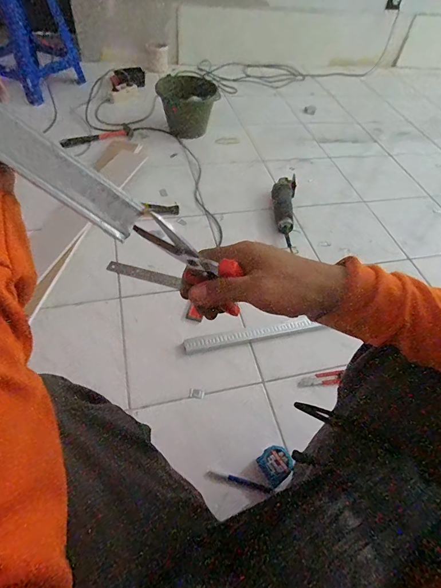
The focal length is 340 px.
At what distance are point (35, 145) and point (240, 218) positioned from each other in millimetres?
894

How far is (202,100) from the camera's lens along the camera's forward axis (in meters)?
1.48

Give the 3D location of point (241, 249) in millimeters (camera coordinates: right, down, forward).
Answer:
(20, -43, 319)

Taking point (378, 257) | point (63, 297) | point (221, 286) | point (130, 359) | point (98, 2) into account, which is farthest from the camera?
point (98, 2)

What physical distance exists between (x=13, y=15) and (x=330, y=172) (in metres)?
1.40

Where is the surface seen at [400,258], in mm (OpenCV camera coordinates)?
(565, -113, 1054)

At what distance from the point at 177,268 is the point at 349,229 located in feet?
1.82

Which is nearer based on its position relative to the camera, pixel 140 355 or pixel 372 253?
pixel 140 355

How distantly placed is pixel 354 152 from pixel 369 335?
122.1 cm

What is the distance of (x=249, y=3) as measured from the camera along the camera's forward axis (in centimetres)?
160.9

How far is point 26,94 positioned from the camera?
4.785 feet

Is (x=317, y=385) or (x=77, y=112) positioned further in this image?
(x=77, y=112)

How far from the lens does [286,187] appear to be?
117.0 centimetres

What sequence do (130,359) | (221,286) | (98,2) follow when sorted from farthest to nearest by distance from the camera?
(98,2) > (130,359) > (221,286)

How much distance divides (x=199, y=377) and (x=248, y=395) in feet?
0.38

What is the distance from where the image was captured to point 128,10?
164.5 centimetres

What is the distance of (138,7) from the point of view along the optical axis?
1648mm

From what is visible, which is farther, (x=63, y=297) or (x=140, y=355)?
(x=63, y=297)

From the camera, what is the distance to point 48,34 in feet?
4.75

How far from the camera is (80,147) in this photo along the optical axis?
1340 mm

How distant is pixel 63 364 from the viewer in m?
0.74

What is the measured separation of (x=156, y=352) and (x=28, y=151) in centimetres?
108.5

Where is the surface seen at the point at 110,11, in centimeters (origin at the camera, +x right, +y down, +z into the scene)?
(-54.1, -139.1, 165.3)
